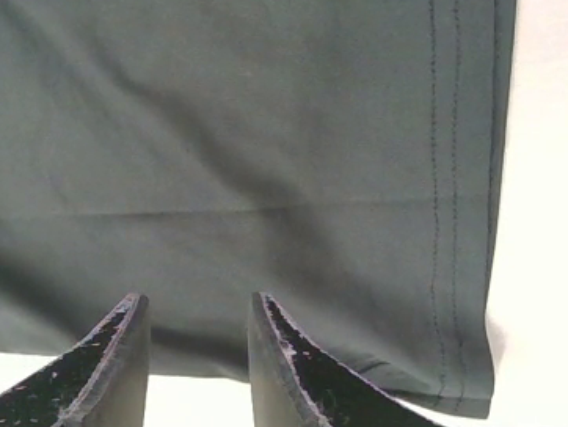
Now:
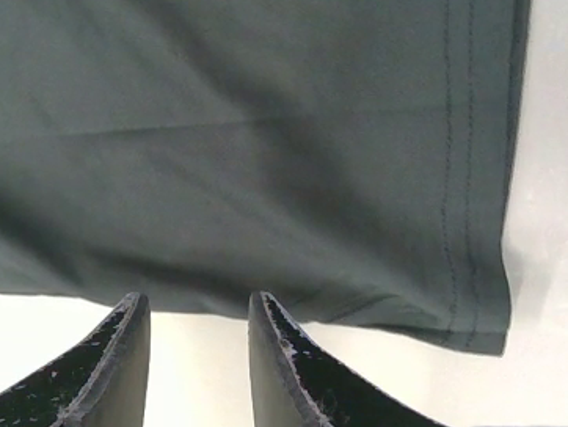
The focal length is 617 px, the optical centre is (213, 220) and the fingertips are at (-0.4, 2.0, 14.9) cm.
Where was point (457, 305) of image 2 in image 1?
[446, 374]
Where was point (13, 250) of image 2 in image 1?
[34, 317]
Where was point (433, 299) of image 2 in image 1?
[424, 368]
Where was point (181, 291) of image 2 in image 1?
[193, 357]
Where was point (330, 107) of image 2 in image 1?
[328, 198]
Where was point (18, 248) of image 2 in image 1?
[38, 315]
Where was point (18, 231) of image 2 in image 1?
[39, 301]
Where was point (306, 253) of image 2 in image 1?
[308, 325]
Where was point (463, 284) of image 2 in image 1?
[451, 356]
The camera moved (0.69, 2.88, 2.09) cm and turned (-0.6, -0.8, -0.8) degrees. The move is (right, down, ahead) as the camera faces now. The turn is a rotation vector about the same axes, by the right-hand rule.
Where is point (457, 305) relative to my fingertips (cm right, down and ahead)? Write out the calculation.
In image 1: (446, 374)
Lens distortion: small
With the camera's turn undone = (446, 374) rotated by (0.6, 0.8, 0.8) degrees = (453, 371)
Disparity in y = 371 - 305 = 66 px
Pixels from centre = 371 - 220 = 151 px
Depth = (focal length * move down - pixels from centre * move ahead) / disparity = (617 * 2.88 - 151 * 2.09) / 66 = (1776.96 - 315.59) / 66 = 1461.37 / 66 = 22.1 cm
Right of the camera = (x - centre x) * depth / focal length = (457 - 213) * 22.1 / 617 = 8.7 cm
Down from the camera = (y - centre y) * depth / focal length = (305 - 220) * 22.1 / 617 = 3.0 cm
From the fingertips = (right, down, depth) - fingertips = (8.7, 3.0, 22.1) - (-0.4, 2.0, 14.9) = (9.1, 1.0, 7.2) cm
Would the fingertips close on that exact spot? no
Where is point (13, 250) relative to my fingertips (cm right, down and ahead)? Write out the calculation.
In image 1: (34, 317)
Lens distortion: small
With the camera's turn undone = (34, 317) rotated by (0.6, 0.8, 0.8) degrees = (42, 308)
Disparity in y = 308 - 250 = 58 px
Pixels from centre = 308 - 220 = 88 px
Depth = (focal length * move down - pixels from centre * move ahead) / disparity = (617 * 2.88 - 88 * 2.09) / 58 = (1776.96 - 183.92) / 58 = 1593.04 / 58 = 27.5 cm
Right of the camera = (x - centre x) * depth / focal length = (13 - 213) * 27.5 / 617 = -8.9 cm
Down from the camera = (y - centre y) * depth / focal length = (250 - 220) * 27.5 / 617 = 1.3 cm
From the fingertips = (right, down, depth) - fingertips = (-8.9, 1.3, 27.5) - (-0.4, 2.0, 14.9) = (-8.5, -0.7, 12.6) cm
Would the fingertips close on that exact spot? no
